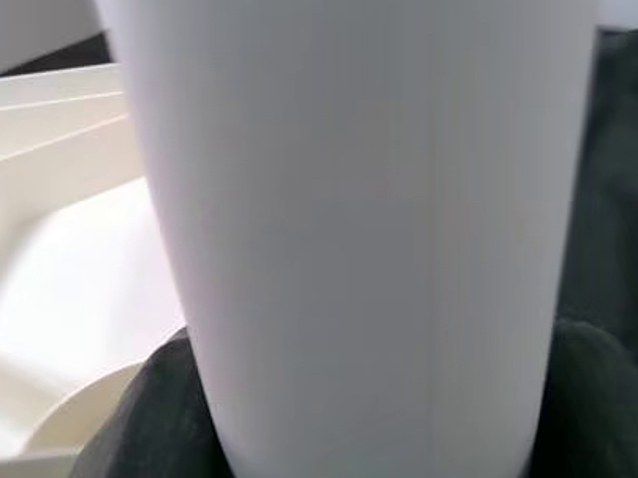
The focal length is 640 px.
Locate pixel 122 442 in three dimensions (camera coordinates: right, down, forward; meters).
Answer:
(-0.019, 0.020, 0.061)

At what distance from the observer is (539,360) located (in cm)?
6.0

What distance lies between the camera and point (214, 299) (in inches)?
2.16

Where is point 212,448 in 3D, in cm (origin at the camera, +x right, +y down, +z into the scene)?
(-1.1, 2.1, 6.3)

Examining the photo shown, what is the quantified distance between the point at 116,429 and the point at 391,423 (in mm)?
28

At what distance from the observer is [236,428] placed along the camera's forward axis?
0.196ft

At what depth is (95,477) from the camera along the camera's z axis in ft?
0.19

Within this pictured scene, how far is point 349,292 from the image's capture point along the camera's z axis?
0.170ft

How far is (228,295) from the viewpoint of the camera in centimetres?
5.4

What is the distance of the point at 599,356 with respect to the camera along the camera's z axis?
0.07m

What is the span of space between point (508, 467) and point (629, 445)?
1.1 centimetres

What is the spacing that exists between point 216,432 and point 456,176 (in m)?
0.04

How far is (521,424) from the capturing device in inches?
2.39

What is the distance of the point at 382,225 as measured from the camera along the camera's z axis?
0.05 meters

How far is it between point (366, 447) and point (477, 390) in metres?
0.01

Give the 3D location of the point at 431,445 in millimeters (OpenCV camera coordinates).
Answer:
(10, 18, 56)
